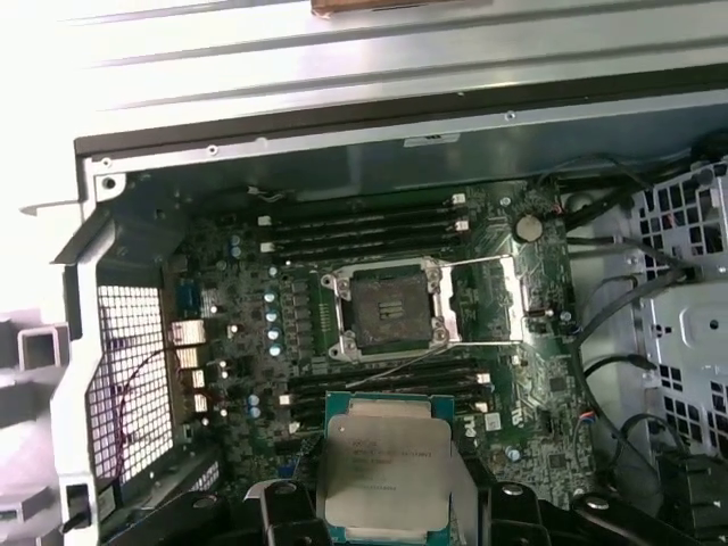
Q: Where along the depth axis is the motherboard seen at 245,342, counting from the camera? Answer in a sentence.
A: I'd estimate 352 mm.
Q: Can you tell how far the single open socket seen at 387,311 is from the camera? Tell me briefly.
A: Approximately 350 mm.
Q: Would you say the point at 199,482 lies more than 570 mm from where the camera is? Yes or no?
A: no
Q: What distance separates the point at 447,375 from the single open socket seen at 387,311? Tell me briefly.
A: Roughly 67 mm.
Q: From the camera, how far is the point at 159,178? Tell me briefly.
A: 252 mm, roughly.
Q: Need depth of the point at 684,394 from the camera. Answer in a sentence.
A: Its depth is about 328 mm.
